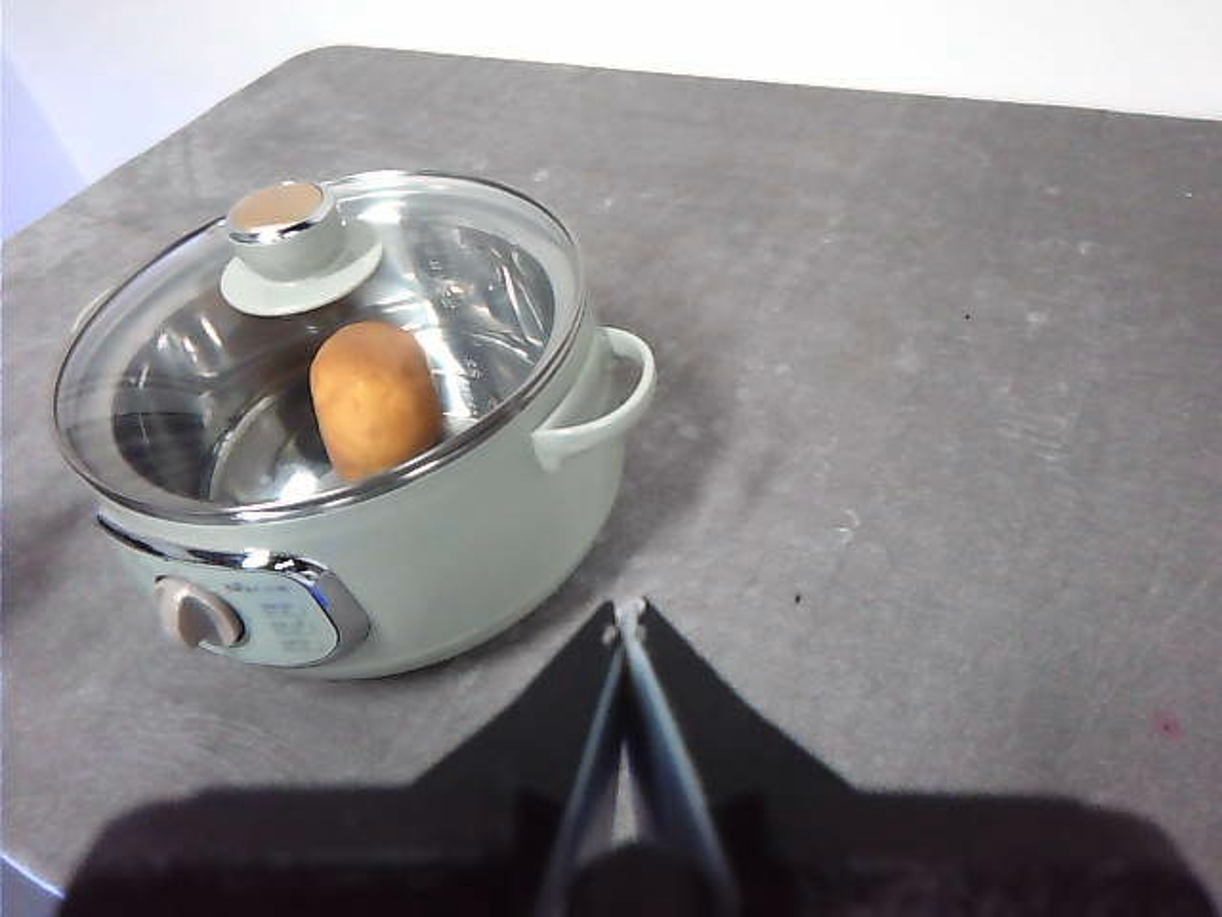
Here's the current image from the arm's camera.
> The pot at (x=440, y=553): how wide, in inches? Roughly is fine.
~9 in.
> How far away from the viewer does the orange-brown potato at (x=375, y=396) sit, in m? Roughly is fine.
~0.41 m.
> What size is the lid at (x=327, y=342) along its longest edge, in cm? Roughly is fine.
~23 cm.
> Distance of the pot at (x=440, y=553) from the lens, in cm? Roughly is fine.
~35 cm.
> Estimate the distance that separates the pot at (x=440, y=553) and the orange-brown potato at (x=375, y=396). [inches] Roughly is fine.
~4 in.
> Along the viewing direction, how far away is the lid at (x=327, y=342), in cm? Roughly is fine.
~43 cm.
